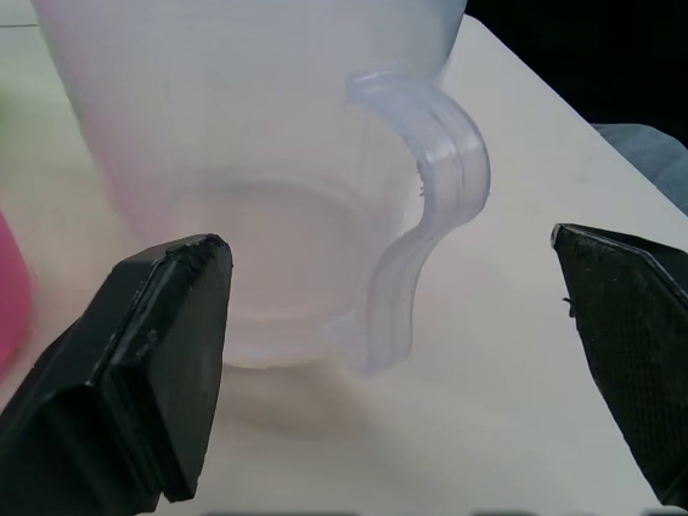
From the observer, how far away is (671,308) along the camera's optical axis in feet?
0.206

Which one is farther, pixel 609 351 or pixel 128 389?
pixel 609 351

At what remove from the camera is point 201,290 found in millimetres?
76

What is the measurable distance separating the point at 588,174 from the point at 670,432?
221 millimetres

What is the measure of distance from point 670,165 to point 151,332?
0.650m

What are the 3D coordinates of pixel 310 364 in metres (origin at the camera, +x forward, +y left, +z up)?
(0.143, 0.010, -0.032)

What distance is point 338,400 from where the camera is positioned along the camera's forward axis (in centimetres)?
13.6

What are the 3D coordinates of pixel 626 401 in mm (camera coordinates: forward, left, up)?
(72, -44, -22)

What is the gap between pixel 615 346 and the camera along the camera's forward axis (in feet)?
0.247

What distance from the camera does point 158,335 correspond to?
60mm

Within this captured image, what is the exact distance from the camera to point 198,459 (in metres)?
0.070

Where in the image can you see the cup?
(259, 162)

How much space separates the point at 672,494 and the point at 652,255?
0.033 metres

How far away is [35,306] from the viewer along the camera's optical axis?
0.150 m

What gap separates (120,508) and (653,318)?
0.077 m

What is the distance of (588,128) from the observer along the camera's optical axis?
0.285 m
